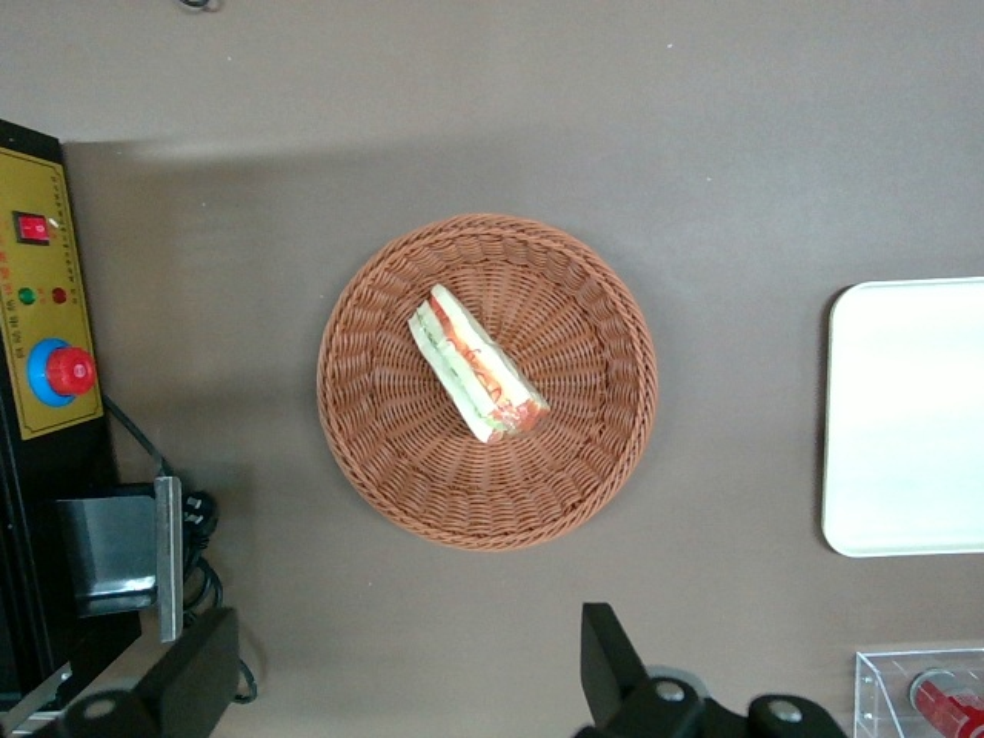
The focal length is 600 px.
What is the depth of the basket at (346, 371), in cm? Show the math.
Physical size ≈ 29.2 cm
Opposite edges: (317, 382), (657, 382)
Apparent size = 657 − 317 = 340 px
Distance from the camera = focal length × physical size ÷ apparent size = 600 × 29.2 ÷ 340 = 51.5 cm
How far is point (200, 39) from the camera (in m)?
0.53
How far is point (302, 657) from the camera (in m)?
0.61
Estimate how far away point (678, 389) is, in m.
0.57
